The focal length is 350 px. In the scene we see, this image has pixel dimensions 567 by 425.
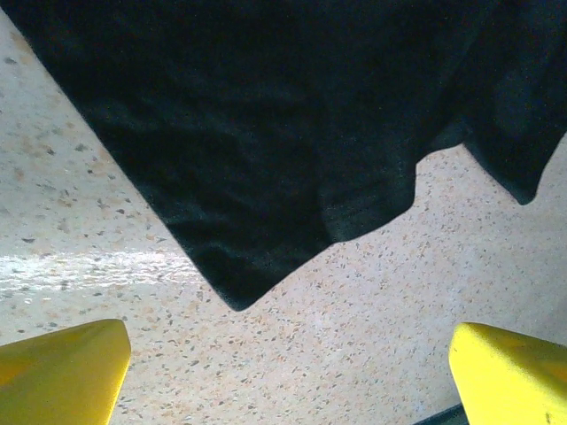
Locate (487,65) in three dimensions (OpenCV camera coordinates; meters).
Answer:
(0.115, -0.083, 0.192)

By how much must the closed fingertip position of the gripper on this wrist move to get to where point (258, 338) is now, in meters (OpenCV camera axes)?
(-0.015, 0.036, 0.098)

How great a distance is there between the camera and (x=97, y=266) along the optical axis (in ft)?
0.438

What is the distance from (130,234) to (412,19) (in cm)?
15.5

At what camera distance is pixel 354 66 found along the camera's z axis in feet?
0.495

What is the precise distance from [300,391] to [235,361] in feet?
0.217

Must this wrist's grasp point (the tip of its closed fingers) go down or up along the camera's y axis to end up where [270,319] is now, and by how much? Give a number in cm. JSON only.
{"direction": "down", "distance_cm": 2.5}

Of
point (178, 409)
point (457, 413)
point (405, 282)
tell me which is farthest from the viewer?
point (457, 413)

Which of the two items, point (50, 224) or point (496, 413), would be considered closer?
point (496, 413)

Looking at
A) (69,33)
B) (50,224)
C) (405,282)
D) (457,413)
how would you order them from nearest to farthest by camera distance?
(69,33)
(50,224)
(405,282)
(457,413)

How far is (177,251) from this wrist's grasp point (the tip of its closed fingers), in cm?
7.4

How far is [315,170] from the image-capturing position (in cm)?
16.2

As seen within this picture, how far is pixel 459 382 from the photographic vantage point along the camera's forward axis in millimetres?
90

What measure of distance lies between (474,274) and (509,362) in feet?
0.793

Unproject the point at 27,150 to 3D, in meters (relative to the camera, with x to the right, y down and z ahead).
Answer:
(-0.082, -0.020, 0.109)

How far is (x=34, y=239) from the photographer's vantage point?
4.71 inches

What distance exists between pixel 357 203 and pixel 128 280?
0.380 feet

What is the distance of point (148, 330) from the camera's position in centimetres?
15.5

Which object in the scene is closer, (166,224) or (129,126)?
(129,126)

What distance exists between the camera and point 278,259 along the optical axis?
17.1 cm

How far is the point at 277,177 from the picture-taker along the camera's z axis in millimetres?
153

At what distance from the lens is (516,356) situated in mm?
70

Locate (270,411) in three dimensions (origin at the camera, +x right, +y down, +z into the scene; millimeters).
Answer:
(-8, 129, 221)

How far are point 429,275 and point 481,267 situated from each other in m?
0.068

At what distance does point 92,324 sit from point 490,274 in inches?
12.32

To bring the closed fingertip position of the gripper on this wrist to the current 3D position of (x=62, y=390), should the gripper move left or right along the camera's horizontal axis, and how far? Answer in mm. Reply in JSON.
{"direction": "left", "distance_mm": 45}

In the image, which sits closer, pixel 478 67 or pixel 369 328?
pixel 478 67
